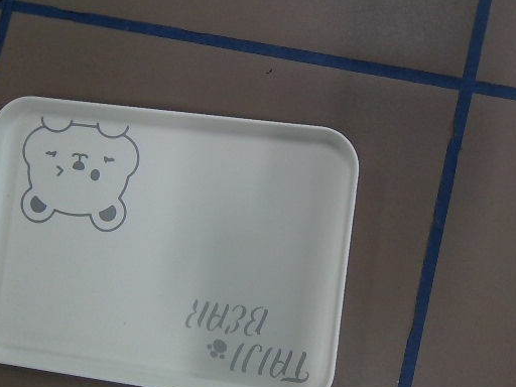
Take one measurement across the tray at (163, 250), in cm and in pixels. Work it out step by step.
Actual span ~ 22.4 cm
Edge pixels: (145, 386), (178, 113)
Span in pixels = sqrt((178 - 145)**2 + (386 - 113)**2) = 275 px
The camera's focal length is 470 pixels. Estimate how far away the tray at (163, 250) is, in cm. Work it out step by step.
Depth = focal length * actual span / span in pixels = 470 * 22.4 / 275 = 38.3 cm
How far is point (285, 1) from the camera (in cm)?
38.8
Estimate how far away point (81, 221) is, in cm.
39.1
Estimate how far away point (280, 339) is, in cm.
37.4
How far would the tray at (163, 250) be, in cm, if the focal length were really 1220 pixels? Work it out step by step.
Depth = focal length * actual span / span in pixels = 1220 * 22.4 / 275 = 99.4 cm
